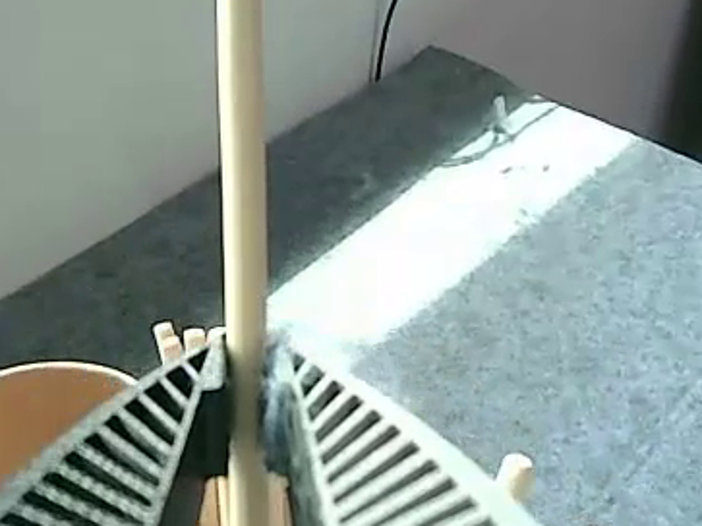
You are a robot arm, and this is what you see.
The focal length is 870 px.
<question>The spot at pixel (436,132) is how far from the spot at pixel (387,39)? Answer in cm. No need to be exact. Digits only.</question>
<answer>9</answer>
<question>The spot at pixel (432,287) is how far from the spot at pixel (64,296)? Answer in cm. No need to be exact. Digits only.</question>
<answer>21</answer>
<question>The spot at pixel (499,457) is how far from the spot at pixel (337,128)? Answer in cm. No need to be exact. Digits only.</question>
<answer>27</answer>
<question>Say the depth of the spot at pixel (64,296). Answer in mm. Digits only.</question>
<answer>482</answer>
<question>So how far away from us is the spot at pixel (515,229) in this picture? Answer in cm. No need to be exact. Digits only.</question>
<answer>53</answer>
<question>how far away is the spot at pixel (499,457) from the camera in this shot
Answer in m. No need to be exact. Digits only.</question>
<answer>0.42</answer>
